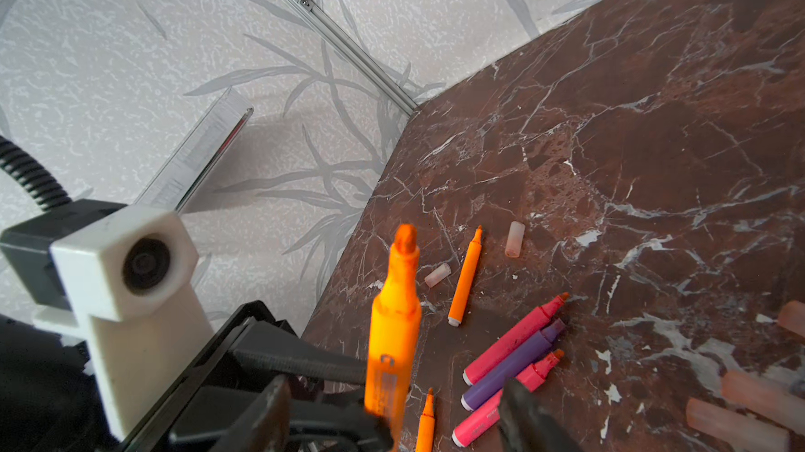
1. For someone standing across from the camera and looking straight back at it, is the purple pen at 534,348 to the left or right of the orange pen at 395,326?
Left.
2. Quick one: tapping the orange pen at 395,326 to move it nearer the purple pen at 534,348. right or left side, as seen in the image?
Left.
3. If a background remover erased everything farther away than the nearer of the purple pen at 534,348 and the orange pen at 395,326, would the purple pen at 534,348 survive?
No.
